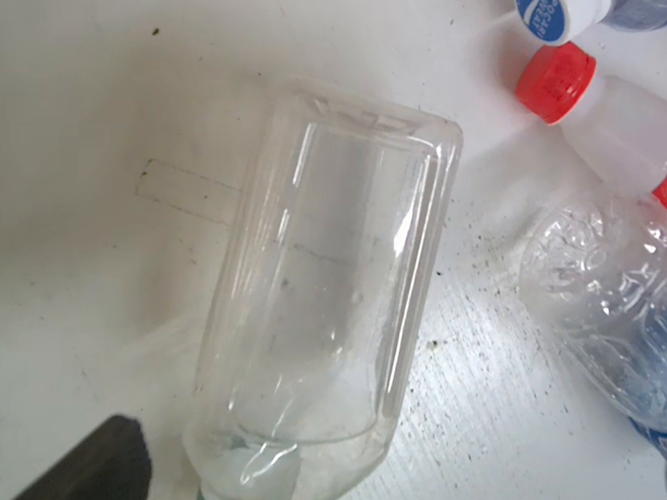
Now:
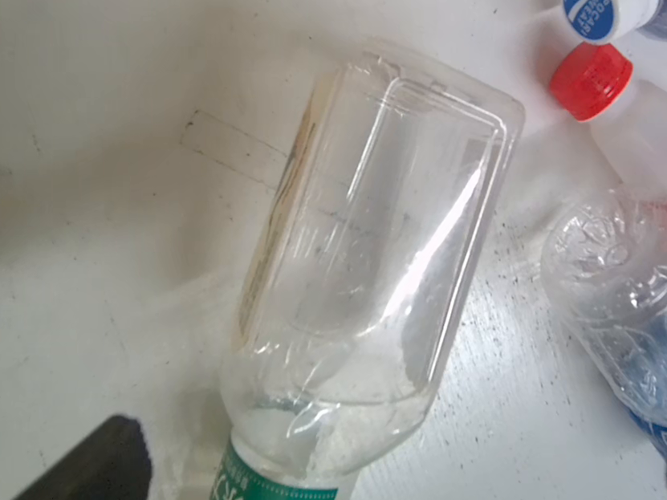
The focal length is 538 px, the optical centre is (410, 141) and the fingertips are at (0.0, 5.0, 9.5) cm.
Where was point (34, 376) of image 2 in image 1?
[11, 435]
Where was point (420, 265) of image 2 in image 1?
[388, 290]
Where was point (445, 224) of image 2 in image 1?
[390, 253]
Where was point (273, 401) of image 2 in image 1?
[247, 441]
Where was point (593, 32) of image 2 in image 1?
[548, 34]
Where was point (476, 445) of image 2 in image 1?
[469, 462]
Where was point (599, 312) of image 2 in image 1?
[573, 323]
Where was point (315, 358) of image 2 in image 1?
[288, 394]
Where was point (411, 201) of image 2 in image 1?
[379, 225]
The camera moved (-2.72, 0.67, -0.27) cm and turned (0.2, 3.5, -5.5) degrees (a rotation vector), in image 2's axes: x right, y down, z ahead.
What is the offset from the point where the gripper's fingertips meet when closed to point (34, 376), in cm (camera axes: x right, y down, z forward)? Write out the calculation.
Match in image 1: (11, 435)
Lens distortion: small
Without the rotation = (11, 435) rotated by (-0.2, -3.5, 5.5) degrees = (-72, 409)
Parallax in x = -72 - 34 = -106 px
Pixels from centre = -72 - 410 = -482 px
Depth = (focal length · move right - pixels from centre · move ahead) / parallax = (538 · (-2.72) - (-482) · (-0.27)) / (-106) = (-1463.36 - 130.14) / (-106) = -1593.5 / (-106) = 15.0 cm
Right of the camera ≈ -10.5 cm
Down from the camera ≈ 6.2 cm
Offset = (right, down, depth) - fingertips = (-10.5, 6.2, 15.0) - (0.0, 5.0, 9.5) = (-10.5, 1.2, 5.5) cm
Between the fingers? no
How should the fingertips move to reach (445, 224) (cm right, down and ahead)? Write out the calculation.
Match in image 1: (390, 253)
Lens distortion: small
Without the rotation = (390, 253) rotated by (-0.2, -3.5, 5.5) degrees = (346, 251)
Parallax in x = 346 - 445 = -99 px
Pixels from centre = 346 - 410 = -64 px
Depth = (focal length · move right - pixels from centre · move ahead) / parallax = (538 · (-2.72) - (-64) · (-0.27)) / (-99) = (-1463.36 - 17.28) / (-99) = -1480.64 / (-99) = 15.0 cm
Right of the camera = (x - centre x) · depth / focal length = (445 - 410) · 15.0 / 538 = 1.0 cm
Down from the camera = (y - centre y) · depth / focal length = (224 - 141) · 15.0 / 538 = 2.3 cm
Offset = (right, down, depth) - fingertips = (1.0, 2.3, 15.0) - (0.0, 5.0, 9.5) = (1.0, -2.7, 5.5) cm
Between the fingers? no
